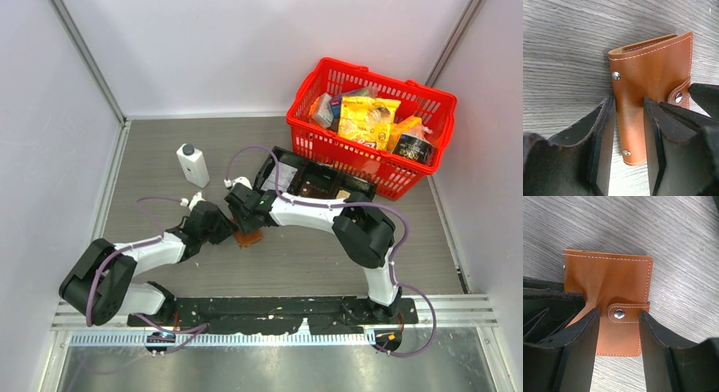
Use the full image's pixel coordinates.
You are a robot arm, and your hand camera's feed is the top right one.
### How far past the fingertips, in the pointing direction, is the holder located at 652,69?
1.4 centimetres

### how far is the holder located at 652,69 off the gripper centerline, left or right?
1.8 centimetres to the right

